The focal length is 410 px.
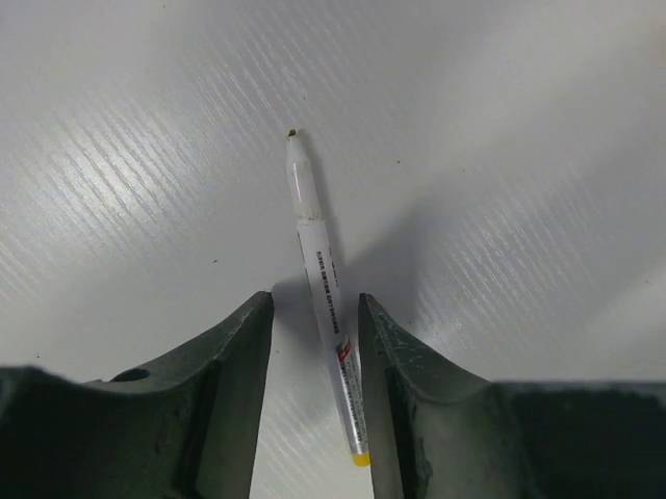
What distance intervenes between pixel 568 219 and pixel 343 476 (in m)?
0.134

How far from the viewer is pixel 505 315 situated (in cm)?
14.7

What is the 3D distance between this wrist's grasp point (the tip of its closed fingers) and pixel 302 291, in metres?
0.013

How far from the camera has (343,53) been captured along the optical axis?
0.128m

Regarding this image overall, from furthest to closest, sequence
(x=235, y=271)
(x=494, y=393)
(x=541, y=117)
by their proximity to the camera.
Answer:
(x=235, y=271)
(x=541, y=117)
(x=494, y=393)

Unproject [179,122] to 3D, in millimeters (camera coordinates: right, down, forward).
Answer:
(-51, -44, 137)

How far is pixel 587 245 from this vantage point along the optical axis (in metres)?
0.139

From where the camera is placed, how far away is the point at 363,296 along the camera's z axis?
0.449 ft

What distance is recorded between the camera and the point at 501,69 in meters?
0.126

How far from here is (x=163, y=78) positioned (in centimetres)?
13.3

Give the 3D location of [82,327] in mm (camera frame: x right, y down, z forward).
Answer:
(-99, 30, 160)

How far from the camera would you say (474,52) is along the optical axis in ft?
0.410

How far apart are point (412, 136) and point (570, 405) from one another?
113mm

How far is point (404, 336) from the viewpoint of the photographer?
100mm

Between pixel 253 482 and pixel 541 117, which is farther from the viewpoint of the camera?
pixel 253 482

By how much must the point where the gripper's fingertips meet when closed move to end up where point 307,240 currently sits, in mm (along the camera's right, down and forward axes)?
(-10, -23, -9)

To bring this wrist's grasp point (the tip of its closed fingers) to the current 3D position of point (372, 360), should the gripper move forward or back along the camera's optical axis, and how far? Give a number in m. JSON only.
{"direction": "back", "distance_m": 0.060}

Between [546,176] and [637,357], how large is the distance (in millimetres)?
77

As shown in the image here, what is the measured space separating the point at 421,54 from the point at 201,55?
70 millimetres

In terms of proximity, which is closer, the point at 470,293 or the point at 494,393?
the point at 494,393

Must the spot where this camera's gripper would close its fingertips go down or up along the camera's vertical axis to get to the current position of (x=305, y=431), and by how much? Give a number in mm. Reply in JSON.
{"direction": "down", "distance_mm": 55}

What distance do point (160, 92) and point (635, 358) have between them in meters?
0.193

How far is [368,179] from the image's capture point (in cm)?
13.7

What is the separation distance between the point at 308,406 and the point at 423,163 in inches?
4.06

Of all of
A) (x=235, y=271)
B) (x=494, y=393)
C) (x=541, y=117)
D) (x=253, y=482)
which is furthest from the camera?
(x=253, y=482)

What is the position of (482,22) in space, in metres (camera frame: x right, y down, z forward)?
(0.046, -0.070, 0.123)

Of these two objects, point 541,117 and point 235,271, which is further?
point 235,271
